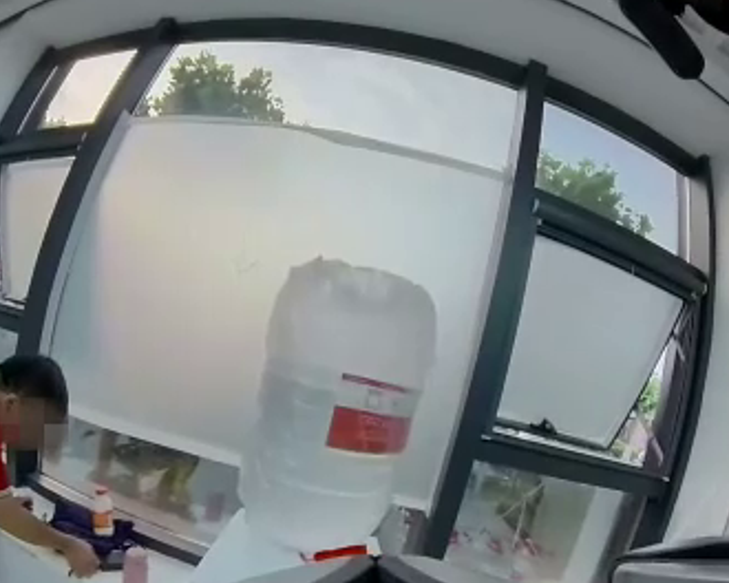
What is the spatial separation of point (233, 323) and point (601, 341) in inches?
54.20

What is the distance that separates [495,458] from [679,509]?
0.869m

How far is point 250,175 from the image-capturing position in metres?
1.255

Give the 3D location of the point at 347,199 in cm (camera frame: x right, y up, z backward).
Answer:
(-5.9, 32.5, -121.7)

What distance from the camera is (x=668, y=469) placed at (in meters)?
0.884

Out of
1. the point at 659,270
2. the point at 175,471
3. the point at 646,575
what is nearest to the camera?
the point at 646,575

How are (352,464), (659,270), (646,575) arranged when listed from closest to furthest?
(646,575) → (352,464) → (659,270)

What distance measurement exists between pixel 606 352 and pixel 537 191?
26.44 inches

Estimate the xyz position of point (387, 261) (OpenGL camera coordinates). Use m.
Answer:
(0.077, 0.102, -1.152)

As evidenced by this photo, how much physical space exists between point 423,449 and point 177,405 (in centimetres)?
86.0

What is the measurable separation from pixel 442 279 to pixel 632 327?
84.0 cm

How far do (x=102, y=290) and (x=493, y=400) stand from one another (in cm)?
147.8

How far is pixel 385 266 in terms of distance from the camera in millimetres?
1148

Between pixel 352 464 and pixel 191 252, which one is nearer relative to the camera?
pixel 352 464

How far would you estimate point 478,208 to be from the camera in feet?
3.949

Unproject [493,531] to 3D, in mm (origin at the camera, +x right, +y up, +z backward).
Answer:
(479, -851, -945)

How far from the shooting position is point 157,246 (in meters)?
1.193

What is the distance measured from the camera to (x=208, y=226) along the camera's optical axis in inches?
47.41

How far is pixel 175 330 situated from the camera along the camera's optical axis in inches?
43.57

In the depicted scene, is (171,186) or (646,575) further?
(171,186)

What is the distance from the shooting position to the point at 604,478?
2.857 ft

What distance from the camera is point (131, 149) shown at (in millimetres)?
1323

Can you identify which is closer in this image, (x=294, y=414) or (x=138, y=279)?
(x=294, y=414)
